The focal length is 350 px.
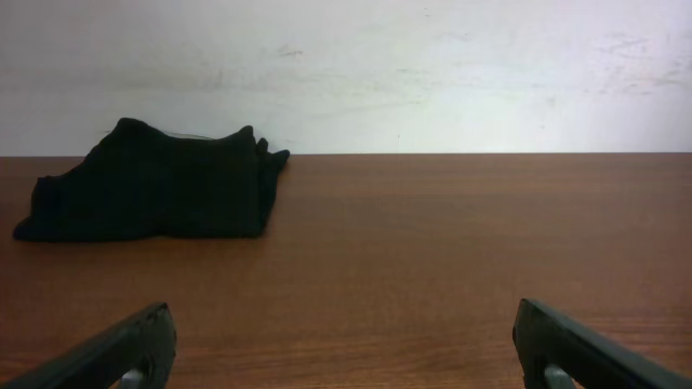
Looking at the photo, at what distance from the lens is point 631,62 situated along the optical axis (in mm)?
593

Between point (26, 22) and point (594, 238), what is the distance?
833mm

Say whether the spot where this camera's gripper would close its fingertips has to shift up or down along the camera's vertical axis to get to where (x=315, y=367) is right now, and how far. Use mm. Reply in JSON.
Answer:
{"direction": "down", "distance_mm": 100}

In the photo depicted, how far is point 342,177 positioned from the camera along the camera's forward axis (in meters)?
0.556

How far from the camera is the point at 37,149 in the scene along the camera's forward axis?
1.957 feet

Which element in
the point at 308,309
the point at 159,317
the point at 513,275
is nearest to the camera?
the point at 159,317

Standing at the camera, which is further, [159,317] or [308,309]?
[308,309]

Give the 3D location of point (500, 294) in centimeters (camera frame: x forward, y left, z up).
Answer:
(34.3, -15.0, -9.7)

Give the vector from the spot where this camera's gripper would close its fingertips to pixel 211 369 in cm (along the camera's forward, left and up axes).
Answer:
(17.2, 10.4, -10.0)

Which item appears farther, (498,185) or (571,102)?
(571,102)

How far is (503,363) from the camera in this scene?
27.8 cm

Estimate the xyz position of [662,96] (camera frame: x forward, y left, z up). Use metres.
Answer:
(0.626, -0.567, 0.178)

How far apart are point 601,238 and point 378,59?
1.318ft

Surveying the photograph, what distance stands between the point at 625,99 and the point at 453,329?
1.941ft

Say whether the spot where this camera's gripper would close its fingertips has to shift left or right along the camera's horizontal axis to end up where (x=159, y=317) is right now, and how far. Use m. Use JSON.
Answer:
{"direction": "left", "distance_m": 0.047}

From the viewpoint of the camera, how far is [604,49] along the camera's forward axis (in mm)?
579

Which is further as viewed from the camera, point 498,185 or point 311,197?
point 498,185

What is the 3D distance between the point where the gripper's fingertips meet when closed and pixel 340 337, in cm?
21.9

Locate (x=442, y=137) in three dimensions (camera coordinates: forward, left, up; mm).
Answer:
(637, -172, 105)

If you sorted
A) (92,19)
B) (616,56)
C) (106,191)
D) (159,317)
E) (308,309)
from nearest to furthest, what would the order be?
1. (159,317)
2. (308,309)
3. (106,191)
4. (92,19)
5. (616,56)

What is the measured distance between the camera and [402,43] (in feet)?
1.821

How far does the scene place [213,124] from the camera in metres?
0.597

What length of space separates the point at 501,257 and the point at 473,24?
37.4 centimetres

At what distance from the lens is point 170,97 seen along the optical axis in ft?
1.874

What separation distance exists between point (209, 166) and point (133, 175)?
0.096 metres

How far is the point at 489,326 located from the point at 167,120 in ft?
1.860

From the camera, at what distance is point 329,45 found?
0.550 metres
